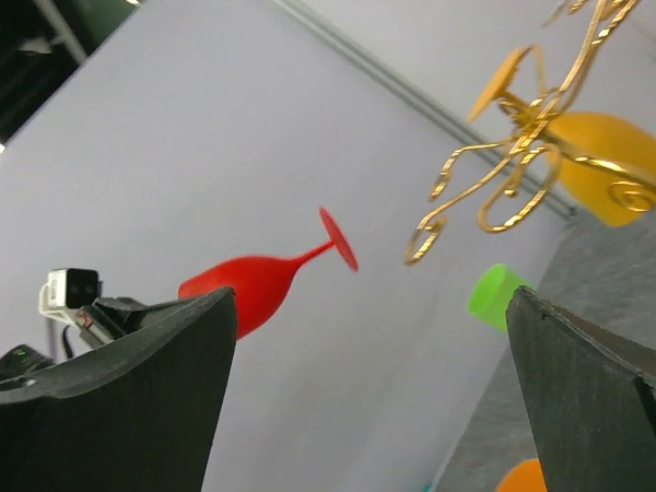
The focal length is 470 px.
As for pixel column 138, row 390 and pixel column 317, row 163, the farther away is pixel column 317, row 163.
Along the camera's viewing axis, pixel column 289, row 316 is 88 cm out.
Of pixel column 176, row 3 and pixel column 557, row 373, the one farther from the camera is pixel column 176, row 3.
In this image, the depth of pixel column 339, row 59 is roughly 96 cm.
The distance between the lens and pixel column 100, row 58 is 89 cm.
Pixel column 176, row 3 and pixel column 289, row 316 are 63 cm apart.
